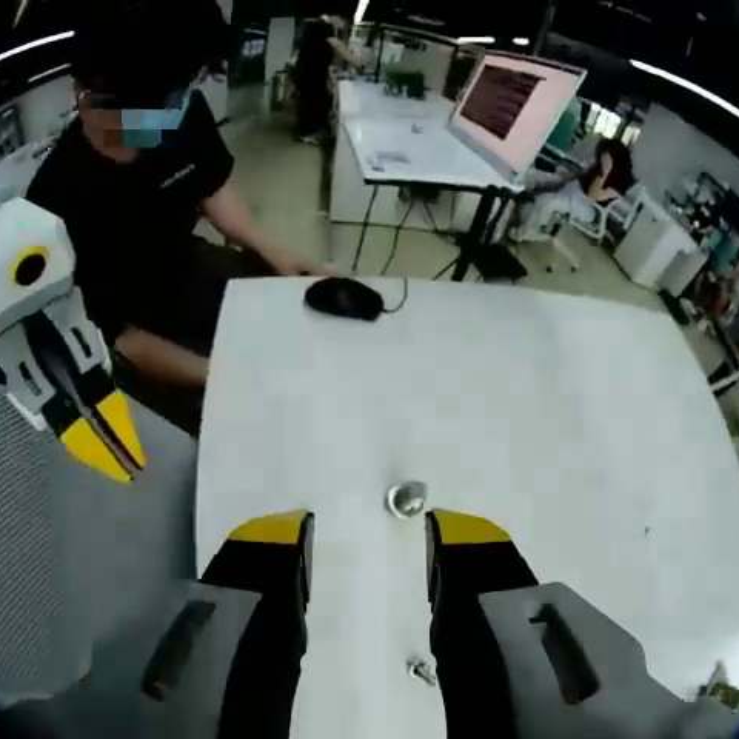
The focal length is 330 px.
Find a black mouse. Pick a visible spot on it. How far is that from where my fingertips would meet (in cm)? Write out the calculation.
Where the fingertips would meet: pixel (385, 501), depth ≈ 12.8 cm
Black mouse: pixel (334, 296), depth ≈ 44.6 cm
Forward = object depth - fingertip depth = 44.6 - 12.8 = 31.8 cm
Right of the fingertips ≈ -4.4 cm
Down from the fingertips ≈ -15.6 cm
Distance = sqrt(forward^2 + right^2 + down^2) = sqrt(31.8^2 + (-4.4)^2 + (-15.6)^2) = 35.7 cm
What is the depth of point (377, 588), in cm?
26.6
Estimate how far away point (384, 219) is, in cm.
201.4
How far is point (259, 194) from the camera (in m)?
2.243
